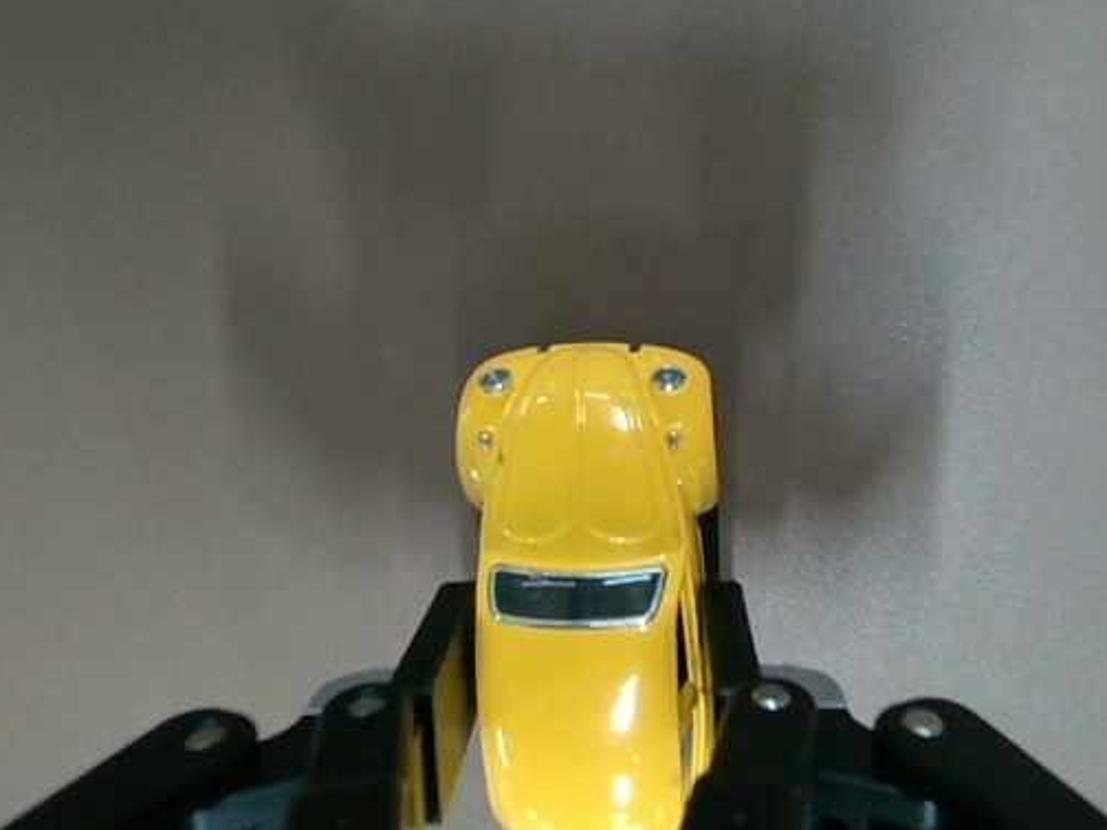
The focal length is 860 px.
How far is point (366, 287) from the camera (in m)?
0.164
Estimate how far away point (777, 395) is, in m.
0.159
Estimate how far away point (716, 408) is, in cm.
16.1
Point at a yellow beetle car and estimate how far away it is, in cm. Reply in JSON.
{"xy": [586, 441], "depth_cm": 13.6}
